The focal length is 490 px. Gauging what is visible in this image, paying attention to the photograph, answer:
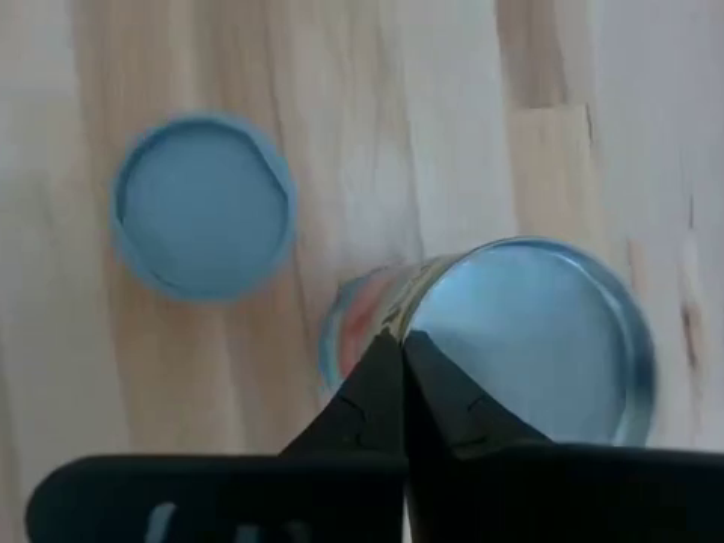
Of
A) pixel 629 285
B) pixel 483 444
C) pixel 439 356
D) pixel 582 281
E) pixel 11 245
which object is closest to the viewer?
pixel 483 444

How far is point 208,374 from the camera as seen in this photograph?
19.9 centimetres

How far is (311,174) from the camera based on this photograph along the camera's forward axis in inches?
8.04

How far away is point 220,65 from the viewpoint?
0.197 meters

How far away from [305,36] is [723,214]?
0.209 meters

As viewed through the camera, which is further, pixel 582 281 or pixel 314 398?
pixel 314 398

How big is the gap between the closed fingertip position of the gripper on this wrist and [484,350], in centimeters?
2.5

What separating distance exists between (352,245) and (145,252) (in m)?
0.082

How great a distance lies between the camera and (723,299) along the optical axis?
23.8 cm

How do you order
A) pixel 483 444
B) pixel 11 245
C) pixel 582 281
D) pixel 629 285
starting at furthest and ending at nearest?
pixel 629 285 > pixel 11 245 > pixel 582 281 > pixel 483 444

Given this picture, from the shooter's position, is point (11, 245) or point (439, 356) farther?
point (11, 245)

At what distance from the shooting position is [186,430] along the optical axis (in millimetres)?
198

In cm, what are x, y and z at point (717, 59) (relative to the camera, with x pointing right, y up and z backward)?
(16.5, 9.9, -23.4)

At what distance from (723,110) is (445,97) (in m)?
0.135

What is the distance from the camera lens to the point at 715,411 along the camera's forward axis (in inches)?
9.41

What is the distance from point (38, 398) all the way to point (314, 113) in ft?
0.526

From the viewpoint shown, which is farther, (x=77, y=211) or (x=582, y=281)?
(x=77, y=211)

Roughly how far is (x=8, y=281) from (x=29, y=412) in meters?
0.053

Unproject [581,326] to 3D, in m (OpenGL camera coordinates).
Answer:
(0.055, -0.014, -0.125)

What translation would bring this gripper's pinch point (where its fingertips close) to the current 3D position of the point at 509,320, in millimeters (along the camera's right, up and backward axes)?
(30, 8, -11)

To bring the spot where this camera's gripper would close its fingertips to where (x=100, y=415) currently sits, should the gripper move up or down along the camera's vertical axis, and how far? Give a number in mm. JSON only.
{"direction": "down", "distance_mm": 39}

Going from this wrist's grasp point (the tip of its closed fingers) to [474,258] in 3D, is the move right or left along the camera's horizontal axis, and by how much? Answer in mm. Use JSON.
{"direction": "right", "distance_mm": 21}

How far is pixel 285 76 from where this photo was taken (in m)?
0.201

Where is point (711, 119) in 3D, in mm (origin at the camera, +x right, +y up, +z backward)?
(163, 71, -234)

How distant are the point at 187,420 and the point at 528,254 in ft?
0.495

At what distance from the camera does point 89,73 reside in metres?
0.189

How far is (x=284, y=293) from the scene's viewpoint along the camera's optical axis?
8.01 inches
